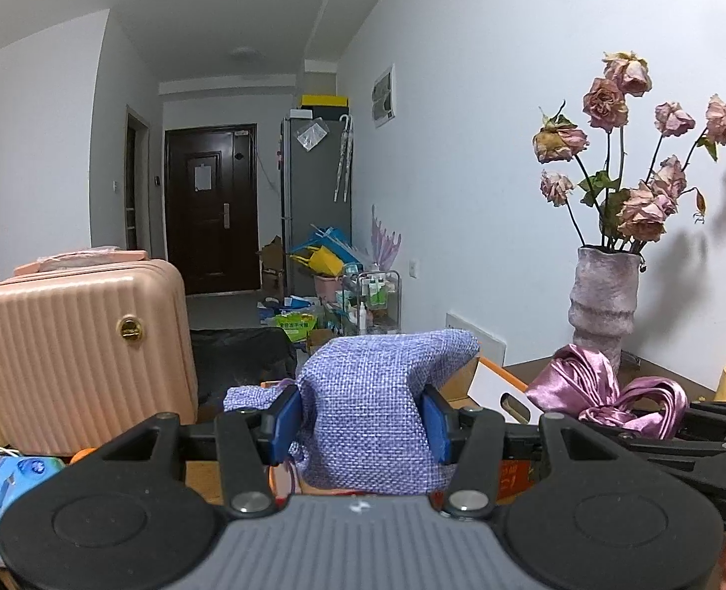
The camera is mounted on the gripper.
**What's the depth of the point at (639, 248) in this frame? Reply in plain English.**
Its depth is about 0.52 m.

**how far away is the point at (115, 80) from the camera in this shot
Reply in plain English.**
The camera is 2.15 m from the point at (115, 80).

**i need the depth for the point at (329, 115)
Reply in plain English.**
Approximately 2.85 m.

